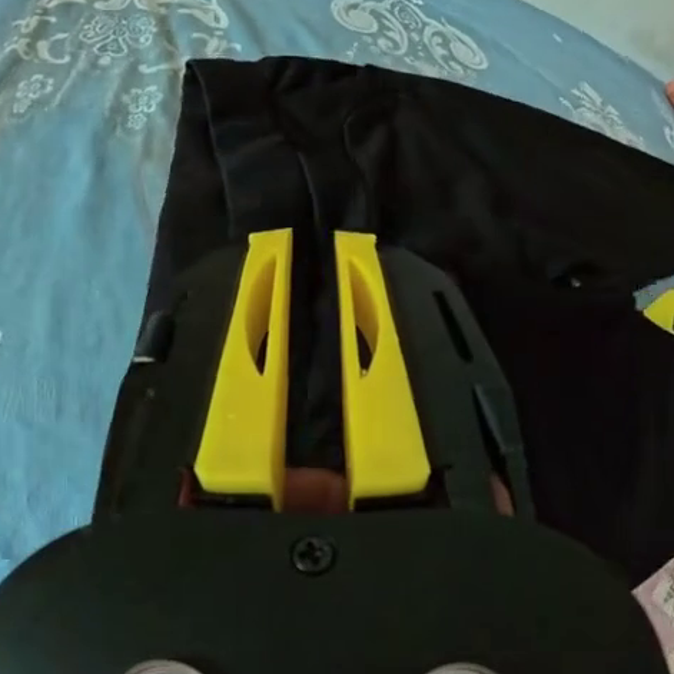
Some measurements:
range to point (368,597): 0.051 metres
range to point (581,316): 0.331 metres
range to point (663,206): 0.504 metres
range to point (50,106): 0.265 metres
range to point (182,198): 0.274 metres
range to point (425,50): 0.452 metres
